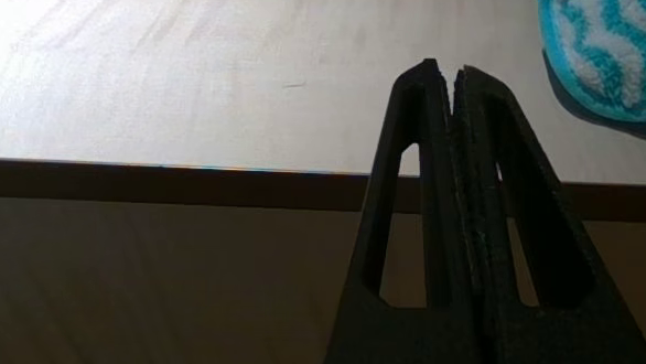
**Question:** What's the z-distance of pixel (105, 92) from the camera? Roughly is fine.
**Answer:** 12 inches

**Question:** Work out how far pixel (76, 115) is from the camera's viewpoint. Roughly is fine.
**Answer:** 12 inches

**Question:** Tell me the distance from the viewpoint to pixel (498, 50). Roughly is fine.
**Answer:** 13 inches

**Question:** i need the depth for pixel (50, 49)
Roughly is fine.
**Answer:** 13 inches

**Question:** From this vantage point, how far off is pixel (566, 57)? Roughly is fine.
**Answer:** 12 inches

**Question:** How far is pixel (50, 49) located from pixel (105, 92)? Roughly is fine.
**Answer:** 2 inches

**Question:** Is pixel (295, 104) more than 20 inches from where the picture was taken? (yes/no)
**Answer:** no

